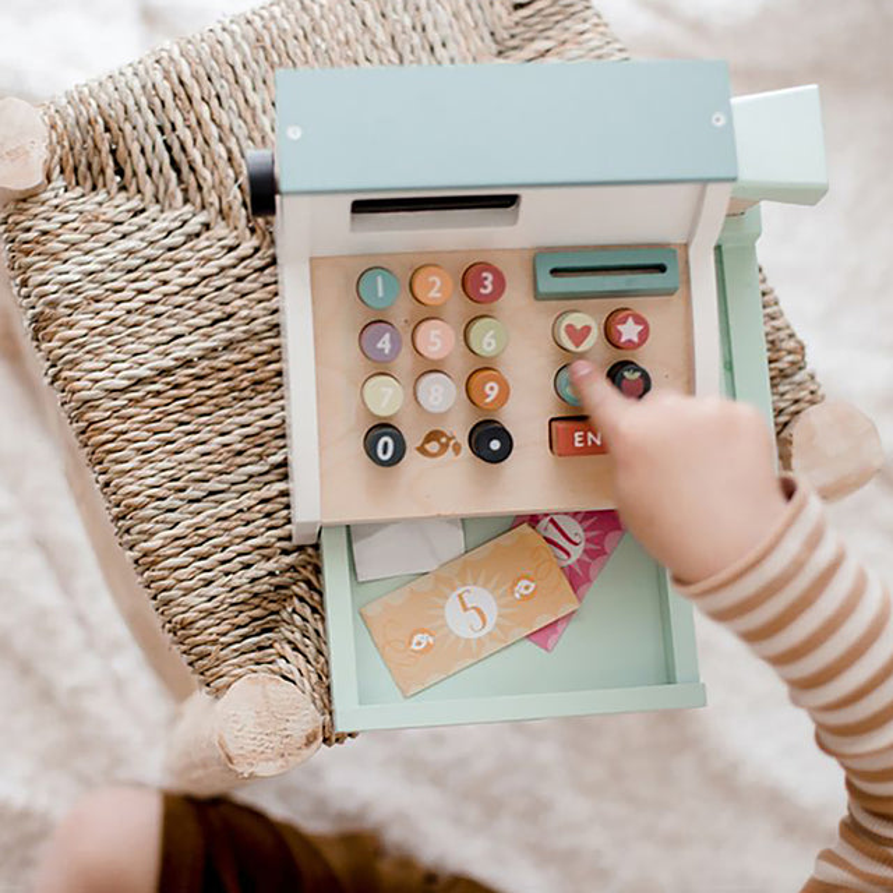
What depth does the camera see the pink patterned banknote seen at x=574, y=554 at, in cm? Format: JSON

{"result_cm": 81.7}

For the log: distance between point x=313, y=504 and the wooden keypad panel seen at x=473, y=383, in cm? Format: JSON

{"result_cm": 8.3}

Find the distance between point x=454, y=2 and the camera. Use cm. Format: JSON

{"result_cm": 84.6}

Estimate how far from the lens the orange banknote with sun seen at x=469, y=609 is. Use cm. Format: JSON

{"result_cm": 80.7}

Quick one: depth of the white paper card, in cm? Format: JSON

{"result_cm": 80.7}

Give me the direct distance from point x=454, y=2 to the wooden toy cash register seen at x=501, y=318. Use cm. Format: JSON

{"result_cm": 16.8}

